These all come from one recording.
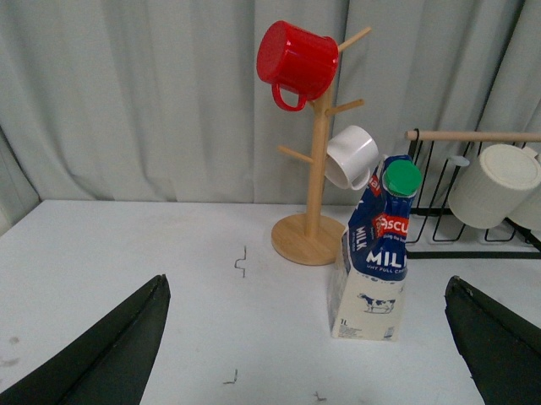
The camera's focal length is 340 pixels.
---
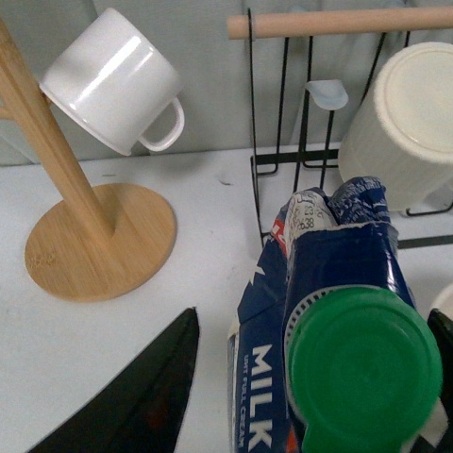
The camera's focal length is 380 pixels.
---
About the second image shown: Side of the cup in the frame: left.
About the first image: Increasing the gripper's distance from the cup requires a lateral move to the left.
